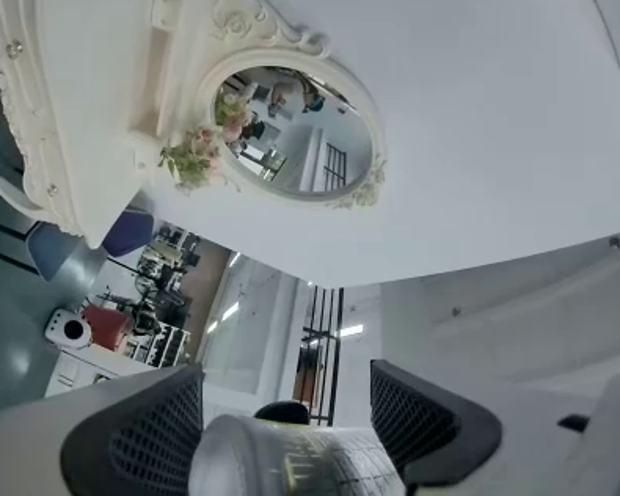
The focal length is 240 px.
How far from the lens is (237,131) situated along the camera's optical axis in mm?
815

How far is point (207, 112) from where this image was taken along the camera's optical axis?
2.097 ft

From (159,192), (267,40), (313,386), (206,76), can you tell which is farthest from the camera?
(313,386)

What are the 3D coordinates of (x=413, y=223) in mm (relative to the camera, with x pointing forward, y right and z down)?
(1015, 458, -107)

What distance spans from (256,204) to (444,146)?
29.70 inches

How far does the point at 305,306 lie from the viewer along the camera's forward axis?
3.470m

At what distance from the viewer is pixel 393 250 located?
1200mm

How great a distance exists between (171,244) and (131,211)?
18.348ft

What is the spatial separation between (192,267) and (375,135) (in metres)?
6.169

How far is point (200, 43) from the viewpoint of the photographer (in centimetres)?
47.8

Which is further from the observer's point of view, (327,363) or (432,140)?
(327,363)

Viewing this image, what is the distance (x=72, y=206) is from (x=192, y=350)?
5615mm

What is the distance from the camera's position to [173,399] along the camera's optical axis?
0.198 ft

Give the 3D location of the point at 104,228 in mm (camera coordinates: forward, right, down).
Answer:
(657, -717, -72)

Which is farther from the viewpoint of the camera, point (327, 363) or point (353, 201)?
point (327, 363)

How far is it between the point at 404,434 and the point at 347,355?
4.733 meters

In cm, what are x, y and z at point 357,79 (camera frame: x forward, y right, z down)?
(56.5, 13.5, -45.6)

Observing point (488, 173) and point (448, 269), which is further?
point (448, 269)

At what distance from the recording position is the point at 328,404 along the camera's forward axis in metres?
3.334

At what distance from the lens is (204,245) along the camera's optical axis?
19.986ft

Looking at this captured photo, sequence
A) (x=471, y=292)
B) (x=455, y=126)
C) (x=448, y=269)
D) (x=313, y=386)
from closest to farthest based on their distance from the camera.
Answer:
1. (x=455, y=126)
2. (x=448, y=269)
3. (x=313, y=386)
4. (x=471, y=292)

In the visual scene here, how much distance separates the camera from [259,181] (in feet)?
2.935

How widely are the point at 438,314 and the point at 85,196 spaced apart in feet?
17.027
